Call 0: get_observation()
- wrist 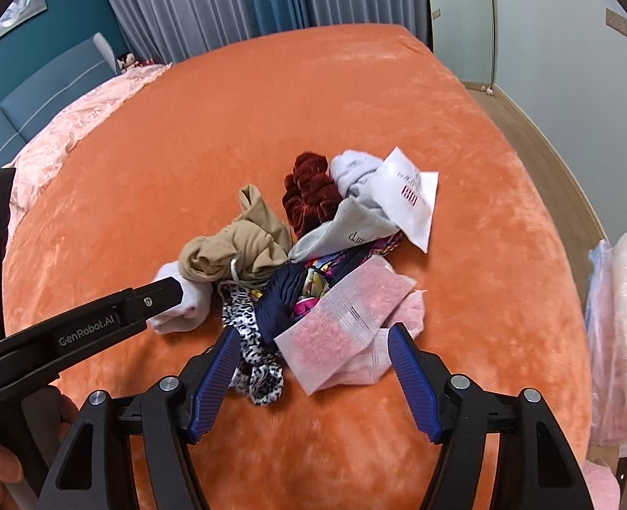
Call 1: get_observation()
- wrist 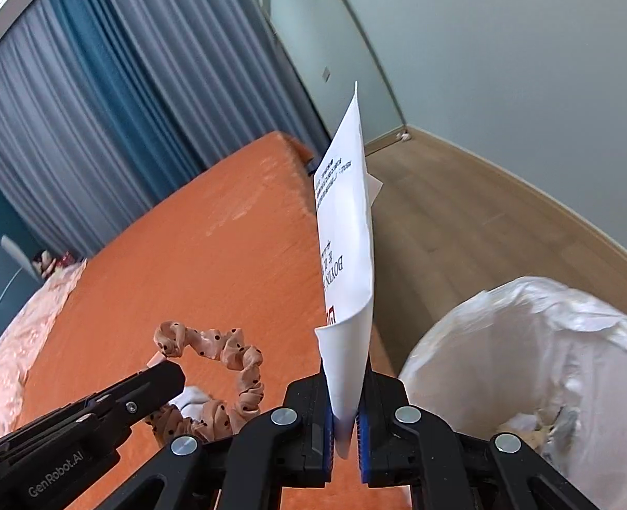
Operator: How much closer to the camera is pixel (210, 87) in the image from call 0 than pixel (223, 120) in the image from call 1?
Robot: 124.7 centimetres
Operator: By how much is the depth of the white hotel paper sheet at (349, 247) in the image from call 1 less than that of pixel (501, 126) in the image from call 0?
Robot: 102.9 centimetres
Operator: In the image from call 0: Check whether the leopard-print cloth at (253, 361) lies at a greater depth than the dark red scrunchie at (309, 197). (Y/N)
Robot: N
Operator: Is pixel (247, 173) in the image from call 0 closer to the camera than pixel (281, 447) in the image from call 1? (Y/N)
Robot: N
